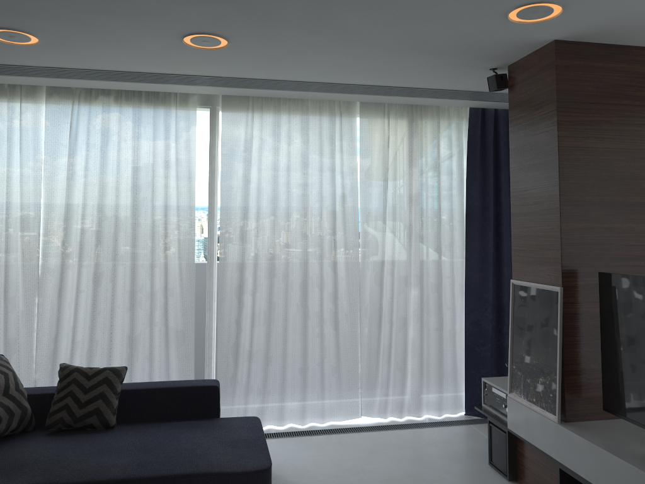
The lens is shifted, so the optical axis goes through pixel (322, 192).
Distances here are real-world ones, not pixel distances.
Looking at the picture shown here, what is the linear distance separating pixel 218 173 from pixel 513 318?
8.00 ft

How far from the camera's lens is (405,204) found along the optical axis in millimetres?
4585

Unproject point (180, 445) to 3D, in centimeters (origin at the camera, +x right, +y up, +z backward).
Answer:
(-78, -139, -305)

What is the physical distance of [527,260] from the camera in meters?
3.28

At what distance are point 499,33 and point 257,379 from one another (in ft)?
9.87

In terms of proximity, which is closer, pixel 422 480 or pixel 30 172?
pixel 422 480

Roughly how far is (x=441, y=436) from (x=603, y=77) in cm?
271

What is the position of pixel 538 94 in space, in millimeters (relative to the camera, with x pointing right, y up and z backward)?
(1244, 564, -3198)

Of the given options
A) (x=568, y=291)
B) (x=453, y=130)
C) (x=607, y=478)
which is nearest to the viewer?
(x=607, y=478)

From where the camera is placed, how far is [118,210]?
4.18 metres

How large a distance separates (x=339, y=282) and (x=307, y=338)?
0.50m

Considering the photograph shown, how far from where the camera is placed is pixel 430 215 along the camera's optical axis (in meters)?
4.65

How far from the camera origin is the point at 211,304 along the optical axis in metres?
4.35

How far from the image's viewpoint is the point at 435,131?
4651mm

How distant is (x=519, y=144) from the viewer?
3385 millimetres

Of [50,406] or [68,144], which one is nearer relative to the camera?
[50,406]

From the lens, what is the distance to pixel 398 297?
4.56m

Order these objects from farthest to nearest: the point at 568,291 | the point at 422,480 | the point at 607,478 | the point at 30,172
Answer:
1. the point at 30,172
2. the point at 422,480
3. the point at 568,291
4. the point at 607,478

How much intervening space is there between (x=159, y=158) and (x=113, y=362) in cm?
155

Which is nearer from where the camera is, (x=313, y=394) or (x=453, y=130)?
(x=313, y=394)

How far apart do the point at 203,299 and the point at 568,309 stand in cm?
266

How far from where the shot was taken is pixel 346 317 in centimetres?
444

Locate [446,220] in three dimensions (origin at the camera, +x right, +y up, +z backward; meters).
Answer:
(1.05, -0.23, -4.68)
